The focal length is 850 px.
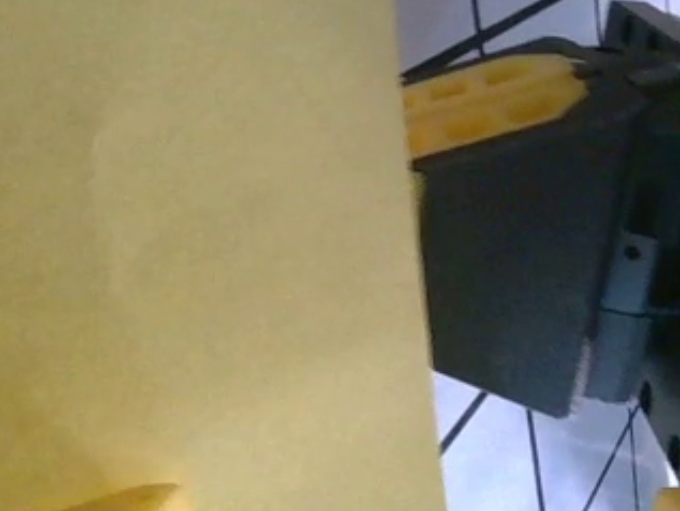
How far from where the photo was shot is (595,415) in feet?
1.13

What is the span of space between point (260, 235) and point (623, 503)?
320 millimetres

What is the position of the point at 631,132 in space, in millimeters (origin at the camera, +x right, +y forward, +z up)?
(46, 129, 19)

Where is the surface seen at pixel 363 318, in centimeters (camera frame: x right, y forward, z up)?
(0.4, 13.3, -1.0)

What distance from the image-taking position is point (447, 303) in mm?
143

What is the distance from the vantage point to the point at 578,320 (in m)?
0.14

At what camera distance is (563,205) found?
13.4 cm

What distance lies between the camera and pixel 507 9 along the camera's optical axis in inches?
9.72

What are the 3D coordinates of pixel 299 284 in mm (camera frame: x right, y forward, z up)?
(-6, 127, -4)

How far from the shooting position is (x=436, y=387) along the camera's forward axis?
0.23 m

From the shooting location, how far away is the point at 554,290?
0.14m

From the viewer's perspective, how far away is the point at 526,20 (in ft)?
0.85

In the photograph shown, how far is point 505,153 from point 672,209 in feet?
0.11

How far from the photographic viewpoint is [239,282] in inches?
4.82
